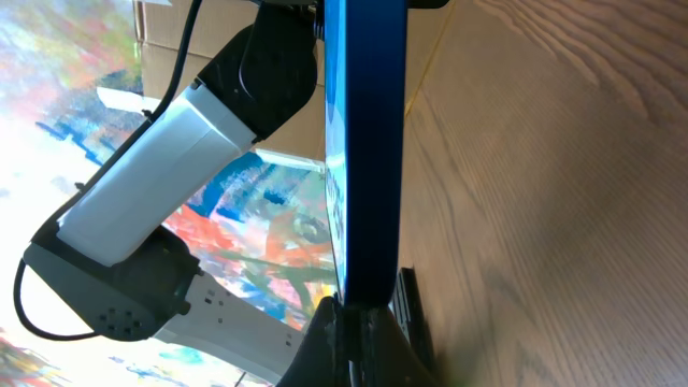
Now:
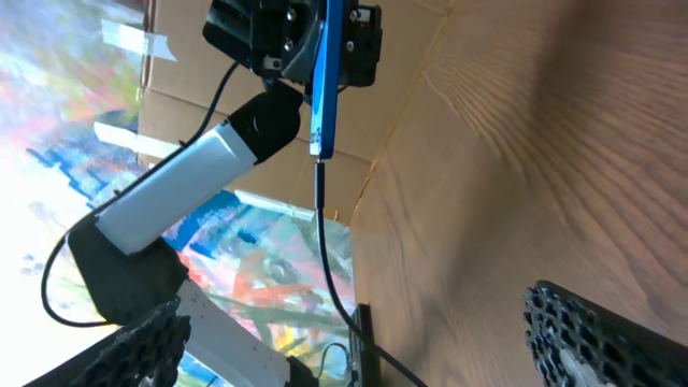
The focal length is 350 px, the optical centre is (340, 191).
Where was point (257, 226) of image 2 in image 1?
[283, 185]
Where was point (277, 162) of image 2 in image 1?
[298, 115]
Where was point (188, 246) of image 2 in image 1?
[215, 211]
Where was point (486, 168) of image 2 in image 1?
[571, 99]
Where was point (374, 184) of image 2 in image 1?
[409, 130]
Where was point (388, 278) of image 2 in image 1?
[435, 240]
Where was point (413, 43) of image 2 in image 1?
out of view
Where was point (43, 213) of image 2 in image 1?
[67, 187]
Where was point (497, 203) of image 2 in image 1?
[592, 146]
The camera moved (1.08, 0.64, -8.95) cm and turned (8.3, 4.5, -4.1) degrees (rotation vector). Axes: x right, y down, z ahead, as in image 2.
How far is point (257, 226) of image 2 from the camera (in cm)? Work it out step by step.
Same point in image 1: (283, 185)
Lens distortion: small
Corrected for the turn = (283, 185) rotated by (-8.3, -4.5, 4.1) degrees = (253, 231)
Disparity in y = 231 − 226 = 5 px, too small to triangulate
Depth ≈ 103.8 cm
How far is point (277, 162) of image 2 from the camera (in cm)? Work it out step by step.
Same point in image 1: (298, 115)
Lens distortion: small
Corrected for the turn = (298, 115) rotated by (-8.3, -4.5, 4.1) degrees = (275, 162)
Disparity in x = 275 − 277 = -2 px, too small to triangulate
Depth ≈ 92.0 cm
